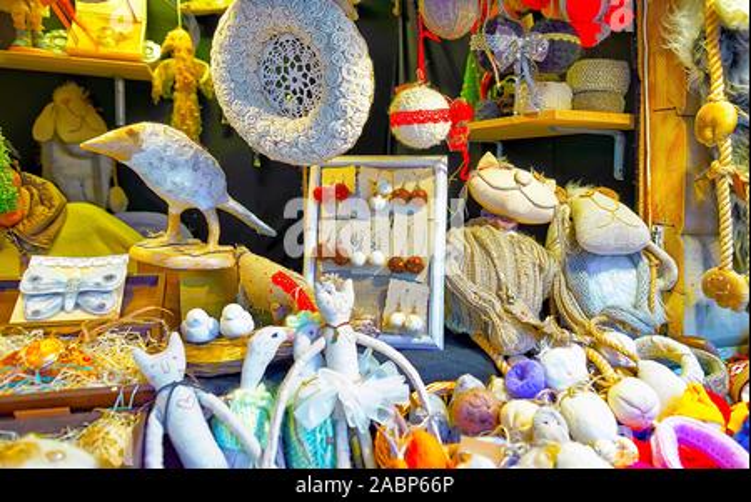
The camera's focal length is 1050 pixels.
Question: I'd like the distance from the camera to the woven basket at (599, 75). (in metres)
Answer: 2.075

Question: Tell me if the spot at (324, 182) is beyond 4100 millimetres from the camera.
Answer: no

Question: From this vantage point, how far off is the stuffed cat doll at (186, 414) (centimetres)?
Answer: 144.6

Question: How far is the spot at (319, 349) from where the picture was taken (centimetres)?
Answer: 156.1

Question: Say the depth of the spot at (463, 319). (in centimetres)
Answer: 193.4

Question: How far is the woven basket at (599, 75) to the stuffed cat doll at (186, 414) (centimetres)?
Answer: 110.2

